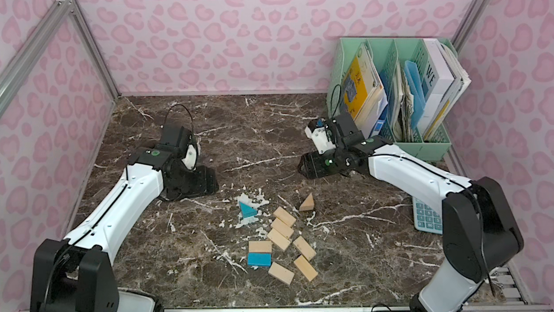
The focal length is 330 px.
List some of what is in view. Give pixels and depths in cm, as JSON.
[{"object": "wooden block", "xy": [280, 213], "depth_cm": 92.2}, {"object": "wooden block", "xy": [300, 242], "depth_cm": 87.3}, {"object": "teal rectangular block", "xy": [253, 259], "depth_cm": 84.4}, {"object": "wooden block", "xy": [309, 272], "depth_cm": 82.4}, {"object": "wooden block", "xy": [279, 272], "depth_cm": 82.8}, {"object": "blue folder", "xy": [413, 78], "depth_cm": 92.2}]
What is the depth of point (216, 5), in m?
1.007
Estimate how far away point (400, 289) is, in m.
0.808
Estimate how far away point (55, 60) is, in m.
0.937
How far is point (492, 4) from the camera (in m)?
0.962
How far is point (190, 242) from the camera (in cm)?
88.6
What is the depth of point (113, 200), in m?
0.509
